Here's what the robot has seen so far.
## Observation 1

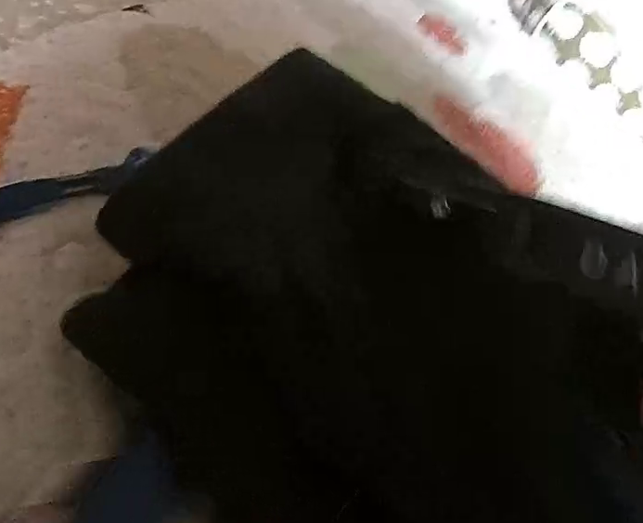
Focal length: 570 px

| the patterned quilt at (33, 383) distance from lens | 4.0 in. |
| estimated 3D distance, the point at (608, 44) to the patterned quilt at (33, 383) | 27.4 in. |
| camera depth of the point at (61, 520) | 3.5 in. |
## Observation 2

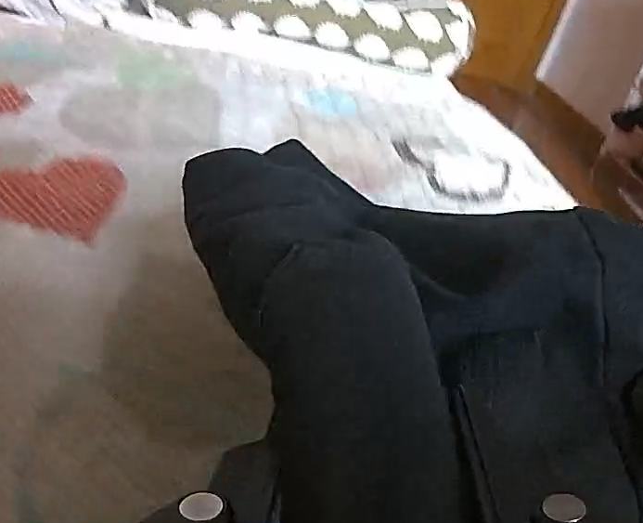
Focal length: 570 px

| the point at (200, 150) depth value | 15.7 in. |
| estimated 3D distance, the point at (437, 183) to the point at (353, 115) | 4.6 in. |
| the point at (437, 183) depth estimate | 17.3 in. |
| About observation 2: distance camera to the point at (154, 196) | 13.3 in. |
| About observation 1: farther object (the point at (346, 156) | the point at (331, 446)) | The point at (346, 156). |
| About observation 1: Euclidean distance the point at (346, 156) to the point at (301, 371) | 2.6 in. |
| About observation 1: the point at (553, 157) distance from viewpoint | 15.7 in. |
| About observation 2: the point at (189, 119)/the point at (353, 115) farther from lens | The point at (353, 115). |
